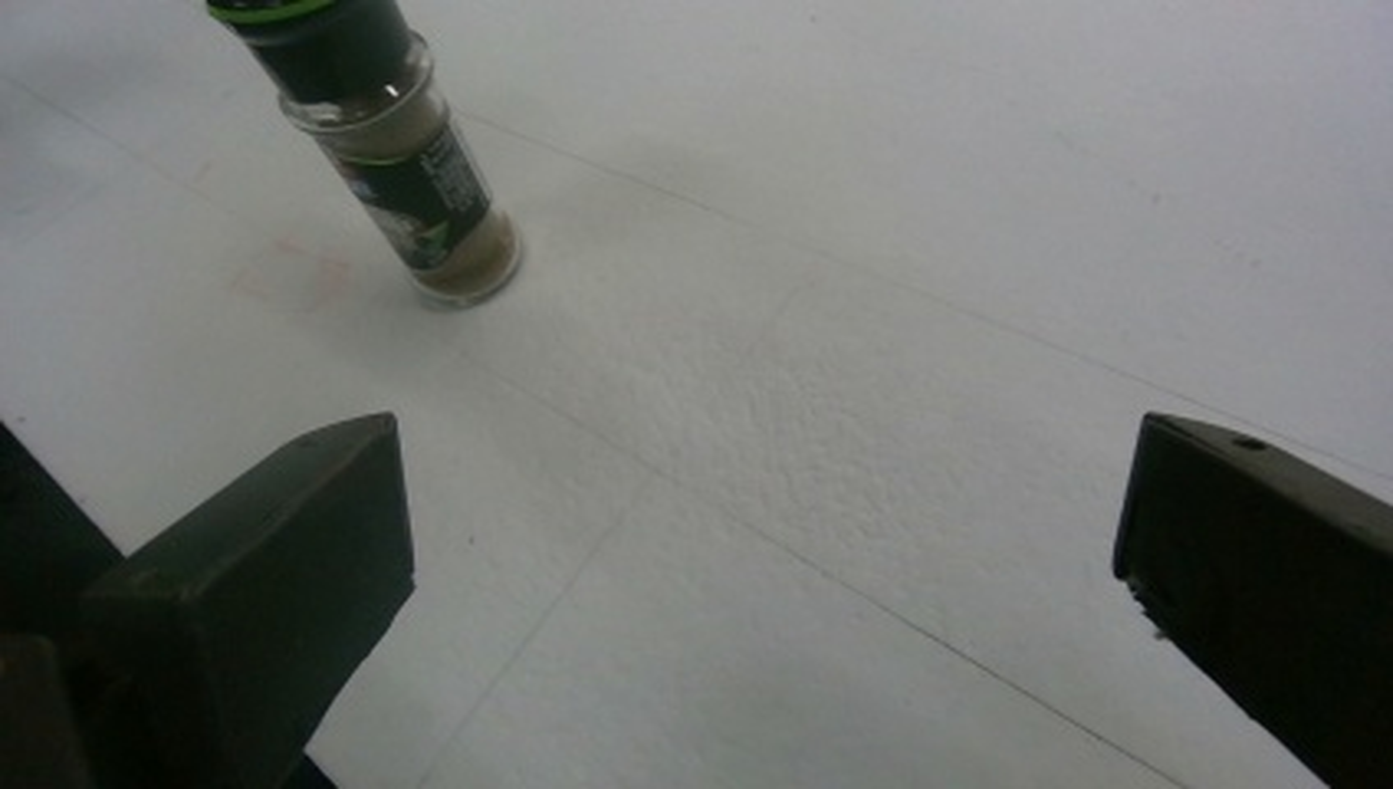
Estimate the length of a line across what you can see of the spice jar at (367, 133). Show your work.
Actual size ≈ 3.7 cm
Opposite edges: (328, 163), (436, 82)
Size in the image = sqrt((436 - 328)^2 + (163 - 82)^2) = 135 px
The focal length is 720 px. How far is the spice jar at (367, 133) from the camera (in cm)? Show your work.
Depth = focal length * actual size / size in the image = 720 * 3.7 / 135 = 19.7 cm
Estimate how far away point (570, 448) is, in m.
0.211
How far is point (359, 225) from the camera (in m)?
0.278
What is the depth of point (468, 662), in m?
0.182
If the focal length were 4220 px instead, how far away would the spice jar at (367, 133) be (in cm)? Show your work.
Depth = focal length * actual size / size in the image = 4220 * 3.7 / 135 = 115.7 cm
